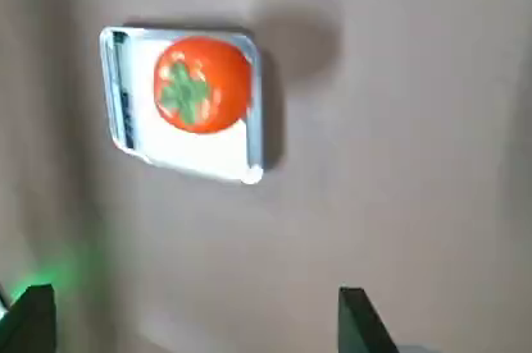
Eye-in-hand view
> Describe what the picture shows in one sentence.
A red tomato with a green top sits on a small, shiny rectangular tray on a plain greyish-brown surface, with dark gripper fingers visible at the bottom edge.
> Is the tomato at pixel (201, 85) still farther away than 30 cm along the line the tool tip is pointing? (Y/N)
N
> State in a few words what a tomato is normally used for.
Eating or cooking
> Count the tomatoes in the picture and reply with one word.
One
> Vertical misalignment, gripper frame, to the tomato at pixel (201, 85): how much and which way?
Up: 5.4 cm
